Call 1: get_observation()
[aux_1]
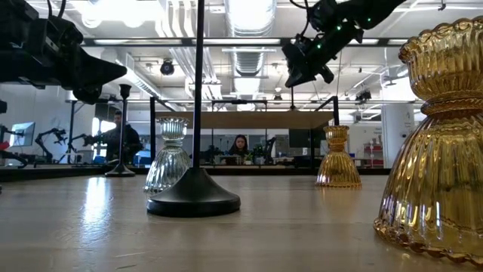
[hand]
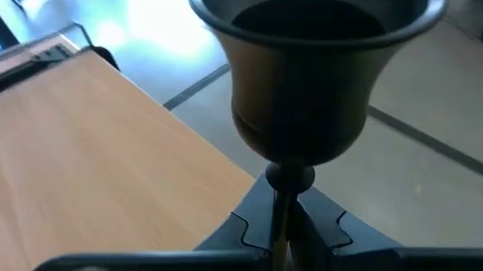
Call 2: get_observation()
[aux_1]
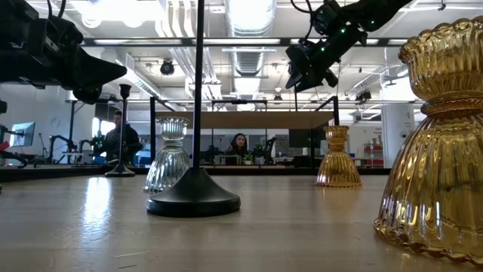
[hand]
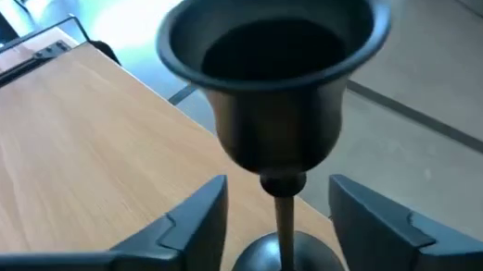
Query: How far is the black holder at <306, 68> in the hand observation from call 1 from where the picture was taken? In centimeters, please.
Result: About 6cm.
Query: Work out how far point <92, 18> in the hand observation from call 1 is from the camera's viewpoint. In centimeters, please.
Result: About 256cm.
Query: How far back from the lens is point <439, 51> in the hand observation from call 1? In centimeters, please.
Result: About 197cm.
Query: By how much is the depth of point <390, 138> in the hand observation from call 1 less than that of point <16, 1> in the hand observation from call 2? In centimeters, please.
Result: 131cm.
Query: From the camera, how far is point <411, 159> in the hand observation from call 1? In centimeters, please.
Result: About 141cm.
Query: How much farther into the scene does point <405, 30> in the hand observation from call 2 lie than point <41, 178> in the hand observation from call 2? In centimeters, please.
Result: About 175cm.
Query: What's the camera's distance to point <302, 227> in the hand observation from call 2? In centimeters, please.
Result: About 19cm.
